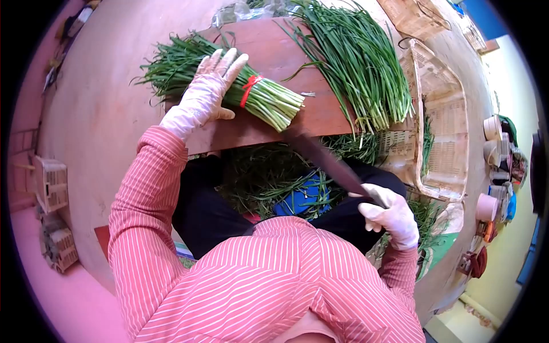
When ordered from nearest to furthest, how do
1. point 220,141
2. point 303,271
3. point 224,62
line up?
point 303,271 < point 224,62 < point 220,141

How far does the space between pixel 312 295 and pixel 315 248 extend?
0.084 m

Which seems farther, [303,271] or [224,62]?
[224,62]

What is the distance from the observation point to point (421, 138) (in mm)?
431

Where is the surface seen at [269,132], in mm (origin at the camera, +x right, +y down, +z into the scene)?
(-17, -103, 425)

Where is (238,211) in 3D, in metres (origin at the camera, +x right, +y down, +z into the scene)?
(-0.164, 0.159, 0.726)

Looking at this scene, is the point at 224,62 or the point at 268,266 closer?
the point at 268,266

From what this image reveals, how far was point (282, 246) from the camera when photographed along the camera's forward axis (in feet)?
0.774

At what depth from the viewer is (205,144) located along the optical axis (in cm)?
41.8

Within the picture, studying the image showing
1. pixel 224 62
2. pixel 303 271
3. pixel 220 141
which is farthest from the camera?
pixel 220 141

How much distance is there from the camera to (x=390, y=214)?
0.812 feet

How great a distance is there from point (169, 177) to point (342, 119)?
0.430 meters

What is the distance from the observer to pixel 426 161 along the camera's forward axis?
30.38 inches

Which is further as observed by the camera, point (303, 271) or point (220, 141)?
point (220, 141)

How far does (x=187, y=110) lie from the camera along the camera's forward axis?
0.249m

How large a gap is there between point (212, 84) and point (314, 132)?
27.1cm

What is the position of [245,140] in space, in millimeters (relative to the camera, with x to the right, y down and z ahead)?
(-76, -82, 425)

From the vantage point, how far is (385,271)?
0.922 ft

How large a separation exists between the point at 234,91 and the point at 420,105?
1.993 ft

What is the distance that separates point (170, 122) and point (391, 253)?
0.481 m

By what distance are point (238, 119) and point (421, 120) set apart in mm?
597

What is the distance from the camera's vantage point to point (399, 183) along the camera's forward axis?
0.337 metres

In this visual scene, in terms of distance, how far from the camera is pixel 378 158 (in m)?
0.760
